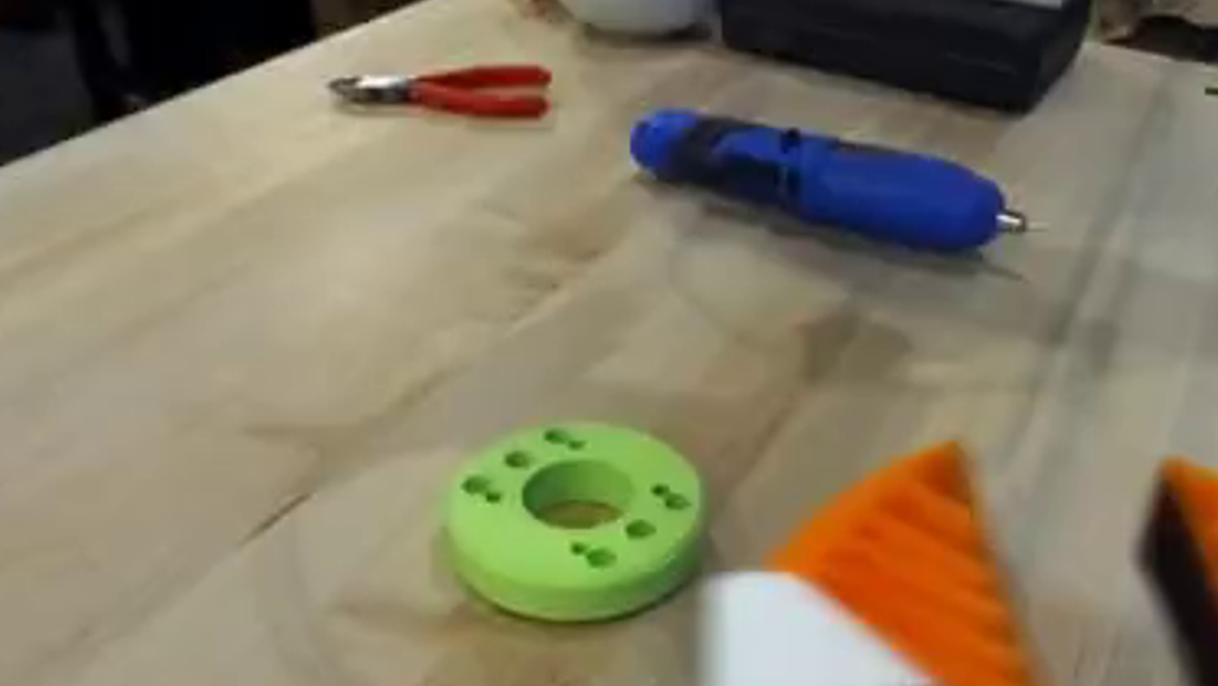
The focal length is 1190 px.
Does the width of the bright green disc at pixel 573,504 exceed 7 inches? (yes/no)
No
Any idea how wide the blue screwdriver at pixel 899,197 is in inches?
1.6 inches
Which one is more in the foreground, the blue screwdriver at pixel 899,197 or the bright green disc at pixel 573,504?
The bright green disc
